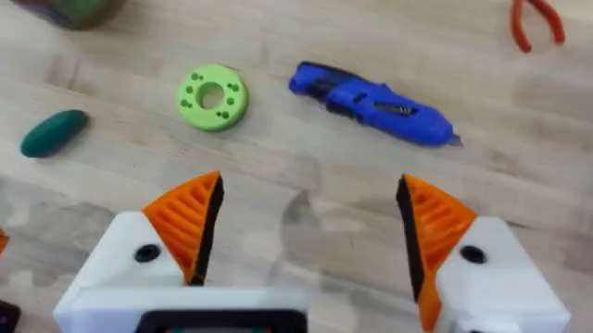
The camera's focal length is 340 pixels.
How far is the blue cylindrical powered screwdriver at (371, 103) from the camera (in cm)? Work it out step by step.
True size ≈ 21.8 cm
Endpoints: (294, 74), (458, 136)
Size in the image = sqrt((458 - 294)^2 + (136 - 74)^2) = 175 px
Distance from the camera = focal length * true size / size in the image = 340 * 21.8 / 175 = 42.4 cm
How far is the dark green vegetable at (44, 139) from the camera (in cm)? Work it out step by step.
True size ≈ 8.9 cm
Endpoints: (25, 156), (80, 111)
Size in the image = sqrt((80 - 25)^2 + (156 - 111)^2) = 71 px
Distance from the camera = focal length * true size / size in the image = 340 * 8.9 / 71 = 42.6 cm
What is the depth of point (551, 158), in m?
0.41
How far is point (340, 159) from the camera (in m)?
0.43
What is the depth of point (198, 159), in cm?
44.6
